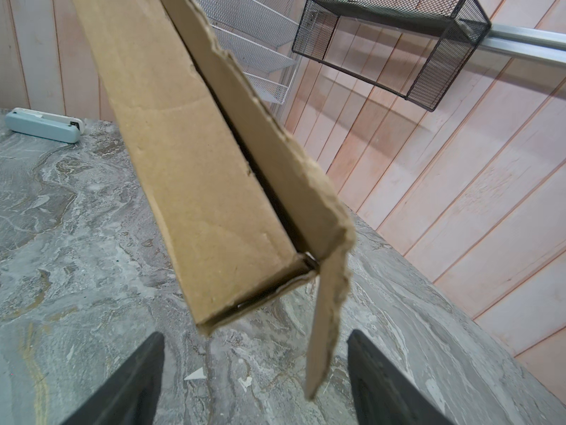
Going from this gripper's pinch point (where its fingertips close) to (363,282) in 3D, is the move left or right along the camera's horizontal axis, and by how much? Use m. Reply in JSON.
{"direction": "right", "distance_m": 0.147}

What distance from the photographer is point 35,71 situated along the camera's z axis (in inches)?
17.60

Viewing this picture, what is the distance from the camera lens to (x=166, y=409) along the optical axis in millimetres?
193

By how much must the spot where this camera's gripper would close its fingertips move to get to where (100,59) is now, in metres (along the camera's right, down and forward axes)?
(-0.083, -0.124, 0.018)

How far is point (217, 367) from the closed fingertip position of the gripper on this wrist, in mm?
177

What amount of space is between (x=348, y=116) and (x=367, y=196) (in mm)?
208

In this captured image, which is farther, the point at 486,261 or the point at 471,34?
the point at 486,261

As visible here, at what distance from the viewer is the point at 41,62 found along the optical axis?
0.446 metres

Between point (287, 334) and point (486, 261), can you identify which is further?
point (486, 261)

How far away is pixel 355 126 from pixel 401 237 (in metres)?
0.281

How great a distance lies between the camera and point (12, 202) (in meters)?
0.266

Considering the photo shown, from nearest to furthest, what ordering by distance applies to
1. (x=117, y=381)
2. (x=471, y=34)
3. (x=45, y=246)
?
(x=117, y=381) < (x=45, y=246) < (x=471, y=34)

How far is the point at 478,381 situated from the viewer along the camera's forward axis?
36.9 centimetres

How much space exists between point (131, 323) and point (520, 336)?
22.83 inches

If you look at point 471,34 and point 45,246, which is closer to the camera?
point 45,246

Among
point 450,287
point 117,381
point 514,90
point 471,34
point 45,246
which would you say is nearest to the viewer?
point 117,381

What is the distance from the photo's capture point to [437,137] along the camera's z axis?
51.4 centimetres

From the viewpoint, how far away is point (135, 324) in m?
0.228

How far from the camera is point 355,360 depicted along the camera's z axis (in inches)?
3.58

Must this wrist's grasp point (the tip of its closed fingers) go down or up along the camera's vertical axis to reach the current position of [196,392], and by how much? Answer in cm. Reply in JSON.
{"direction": "down", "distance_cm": 10.4}

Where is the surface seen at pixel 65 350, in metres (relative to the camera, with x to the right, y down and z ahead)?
(-0.190, 0.114, 0.189)

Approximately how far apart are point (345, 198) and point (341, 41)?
39.4cm

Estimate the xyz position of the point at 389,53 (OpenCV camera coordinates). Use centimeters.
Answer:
(23.9, -34.2, 57.3)

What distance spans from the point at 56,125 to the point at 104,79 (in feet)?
1.375

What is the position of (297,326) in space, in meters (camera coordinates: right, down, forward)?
(0.016, 0.135, 0.308)

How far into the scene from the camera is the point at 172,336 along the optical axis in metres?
0.236

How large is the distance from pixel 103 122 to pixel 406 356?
2.307ft
